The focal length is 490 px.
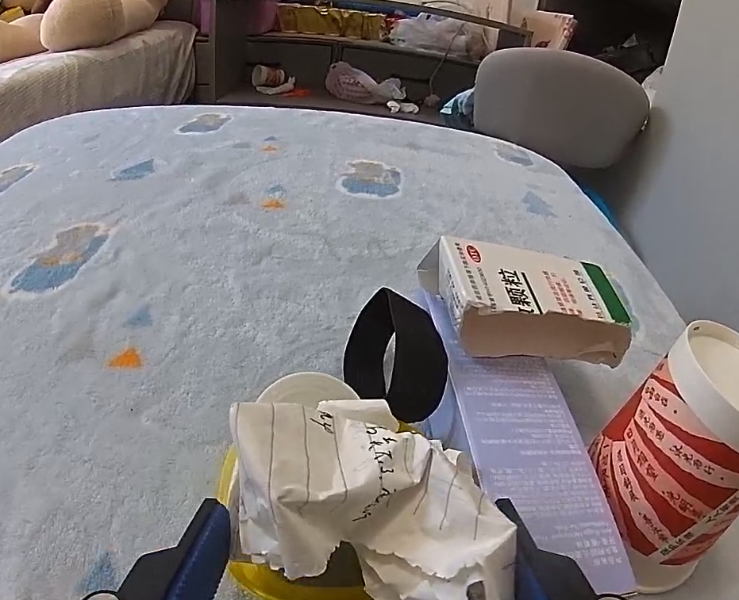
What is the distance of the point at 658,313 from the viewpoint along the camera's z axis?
0.30 m

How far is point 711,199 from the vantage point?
2.153ft

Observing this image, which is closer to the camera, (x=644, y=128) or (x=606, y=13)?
(x=644, y=128)

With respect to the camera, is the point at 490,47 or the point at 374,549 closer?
the point at 374,549

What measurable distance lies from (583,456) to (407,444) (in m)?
0.08

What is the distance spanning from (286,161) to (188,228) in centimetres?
14.5

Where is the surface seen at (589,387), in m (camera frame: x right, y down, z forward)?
(0.110, 0.039, 0.223)

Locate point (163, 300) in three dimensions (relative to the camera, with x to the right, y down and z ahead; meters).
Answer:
(-0.103, -0.003, 0.233)

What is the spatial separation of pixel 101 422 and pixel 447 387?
0.13 meters

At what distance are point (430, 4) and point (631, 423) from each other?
1.73 m

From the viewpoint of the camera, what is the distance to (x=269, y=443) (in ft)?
0.33

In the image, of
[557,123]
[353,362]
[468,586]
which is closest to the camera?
[468,586]

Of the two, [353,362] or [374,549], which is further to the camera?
[353,362]

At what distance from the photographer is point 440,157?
48.1 centimetres

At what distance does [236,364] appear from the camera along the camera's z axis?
0.663 ft

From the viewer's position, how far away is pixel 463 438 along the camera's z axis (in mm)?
148

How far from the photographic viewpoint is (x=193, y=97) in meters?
1.40

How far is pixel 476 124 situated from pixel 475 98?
59 mm

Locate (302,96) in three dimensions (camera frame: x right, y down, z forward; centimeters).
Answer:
(-18.0, -57.7, 127.6)

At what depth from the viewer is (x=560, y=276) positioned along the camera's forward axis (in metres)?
0.18

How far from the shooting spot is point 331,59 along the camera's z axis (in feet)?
4.63

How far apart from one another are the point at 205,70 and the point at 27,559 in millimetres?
1581

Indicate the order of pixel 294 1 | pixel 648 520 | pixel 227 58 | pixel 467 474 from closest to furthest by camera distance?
pixel 467 474, pixel 648 520, pixel 227 58, pixel 294 1
